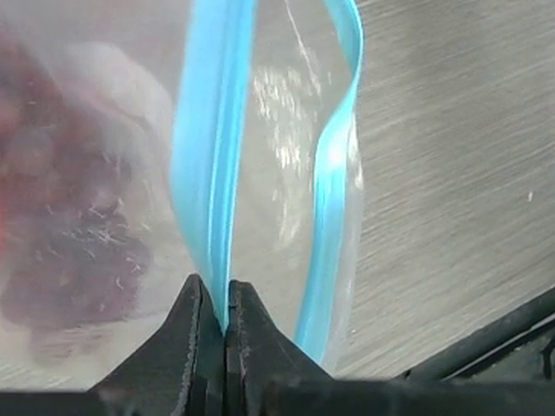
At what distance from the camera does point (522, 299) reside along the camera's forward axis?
53.6 cm

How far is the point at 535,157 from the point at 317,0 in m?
0.242

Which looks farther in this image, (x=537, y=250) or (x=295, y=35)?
(x=537, y=250)

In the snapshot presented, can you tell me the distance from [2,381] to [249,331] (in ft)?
0.931

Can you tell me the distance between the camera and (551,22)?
0.479 meters

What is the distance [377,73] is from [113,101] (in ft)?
0.596

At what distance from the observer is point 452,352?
51.0 centimetres

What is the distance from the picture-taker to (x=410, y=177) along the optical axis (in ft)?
1.459

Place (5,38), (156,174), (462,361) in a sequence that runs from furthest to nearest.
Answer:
(462,361)
(156,174)
(5,38)

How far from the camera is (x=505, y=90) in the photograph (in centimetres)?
47.2

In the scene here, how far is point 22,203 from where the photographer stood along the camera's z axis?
0.307 meters

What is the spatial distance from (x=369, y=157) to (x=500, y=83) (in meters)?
0.130

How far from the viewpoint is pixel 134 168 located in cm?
33.8

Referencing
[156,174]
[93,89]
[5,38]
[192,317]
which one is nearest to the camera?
[192,317]

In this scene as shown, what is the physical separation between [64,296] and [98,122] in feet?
0.324

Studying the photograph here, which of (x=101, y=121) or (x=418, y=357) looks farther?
(x=418, y=357)

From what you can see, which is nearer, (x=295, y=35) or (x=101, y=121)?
(x=101, y=121)

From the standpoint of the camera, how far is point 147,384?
0.266 ft

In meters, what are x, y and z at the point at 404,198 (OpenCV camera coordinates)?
(0.092, -0.007, 0.446)

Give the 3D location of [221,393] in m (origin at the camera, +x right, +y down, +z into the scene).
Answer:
(-0.009, 0.029, 0.092)

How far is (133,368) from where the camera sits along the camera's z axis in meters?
0.088

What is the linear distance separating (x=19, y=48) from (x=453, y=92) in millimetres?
300

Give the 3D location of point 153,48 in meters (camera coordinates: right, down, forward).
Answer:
(-0.070, -0.090, 0.334)
